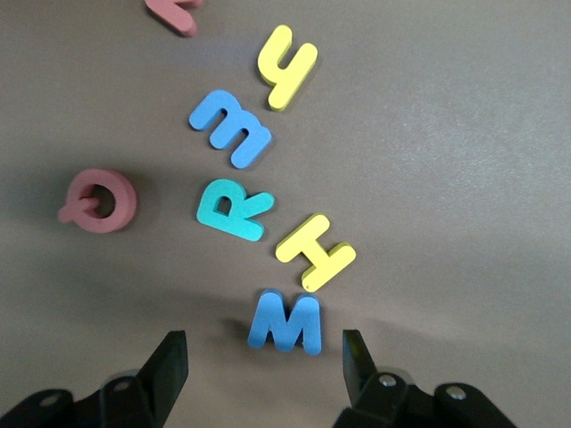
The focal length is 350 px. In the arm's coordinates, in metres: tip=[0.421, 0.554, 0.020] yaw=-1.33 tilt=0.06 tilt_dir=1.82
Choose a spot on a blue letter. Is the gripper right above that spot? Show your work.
Blue letter: at (304, 318)
Going straight down, the gripper lands at: (267, 328)
Offset right in the image ≈ 0.019 m
Offset up in the image ≈ 0.005 m
Image right, in the arm's axes = (cos(yaw), sin(yaw)) = (cos(-1.33), sin(-1.33)) = (0.238, -0.971)
Image up, in the arm's axes = (-sin(yaw), cos(yaw)) = (0.971, 0.238)
Move = offset right · image right + offset up · image up = 0.019 · (0.238, -0.971) + 0.005 · (0.971, 0.238) = (0.009, -0.017) m
Target = tip + move = (0.421, 0.554) + (0.009, -0.017) = (0.430, 0.537) m
Distance to move = √(0.009² + (-0.017)²) = 0.019 m
Lined up (within 0.02 m)? 0.019 < 0.02, so yes
